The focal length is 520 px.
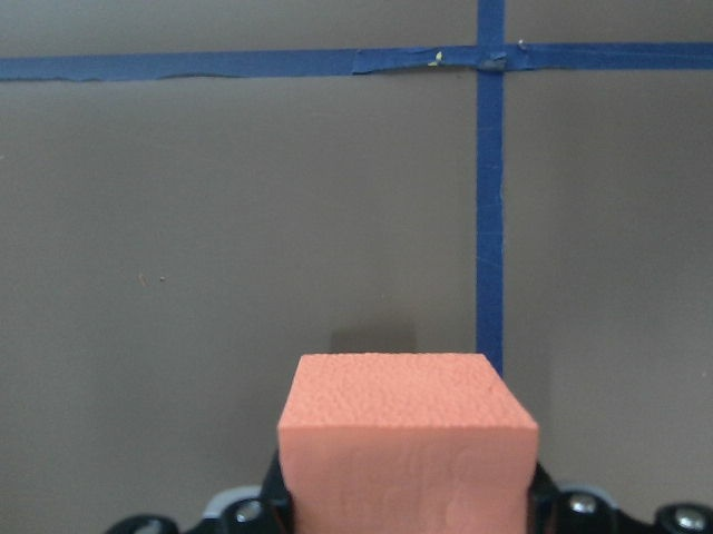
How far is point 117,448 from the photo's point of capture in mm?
197

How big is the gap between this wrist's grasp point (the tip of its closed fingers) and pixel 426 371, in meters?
0.027

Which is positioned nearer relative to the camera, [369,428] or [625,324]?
[369,428]

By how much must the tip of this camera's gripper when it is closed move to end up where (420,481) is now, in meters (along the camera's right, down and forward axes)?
(0.004, -0.004, -0.029)

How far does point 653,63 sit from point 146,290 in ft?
0.670

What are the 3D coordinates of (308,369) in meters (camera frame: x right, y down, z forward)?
(-0.015, 0.031, 0.157)

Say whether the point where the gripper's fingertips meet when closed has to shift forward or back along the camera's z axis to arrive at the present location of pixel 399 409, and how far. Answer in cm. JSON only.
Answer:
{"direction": "back", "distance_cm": 2.4}

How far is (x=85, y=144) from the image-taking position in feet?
0.634

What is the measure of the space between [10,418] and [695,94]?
0.930ft

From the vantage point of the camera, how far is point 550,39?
187 mm

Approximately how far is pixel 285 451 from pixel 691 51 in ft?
0.640

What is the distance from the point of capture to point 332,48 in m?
0.190

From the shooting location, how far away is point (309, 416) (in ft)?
0.434

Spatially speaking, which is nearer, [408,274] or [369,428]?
[369,428]

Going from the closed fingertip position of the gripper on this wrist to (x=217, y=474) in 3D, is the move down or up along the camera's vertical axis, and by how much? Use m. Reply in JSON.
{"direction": "down", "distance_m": 0.020}

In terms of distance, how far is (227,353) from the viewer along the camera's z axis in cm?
19.4

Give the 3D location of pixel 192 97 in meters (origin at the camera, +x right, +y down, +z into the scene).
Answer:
(-0.061, -0.064, 0.192)

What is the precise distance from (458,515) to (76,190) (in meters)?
0.172

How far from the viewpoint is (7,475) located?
7.80 inches

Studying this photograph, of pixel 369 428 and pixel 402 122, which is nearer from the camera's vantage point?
pixel 369 428

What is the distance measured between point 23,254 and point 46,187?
0.027 meters

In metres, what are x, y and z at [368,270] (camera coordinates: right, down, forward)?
(0.004, 0.001, 0.192)

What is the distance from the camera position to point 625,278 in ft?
0.623

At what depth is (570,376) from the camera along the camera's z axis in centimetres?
19.1

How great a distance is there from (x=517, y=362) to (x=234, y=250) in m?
0.113
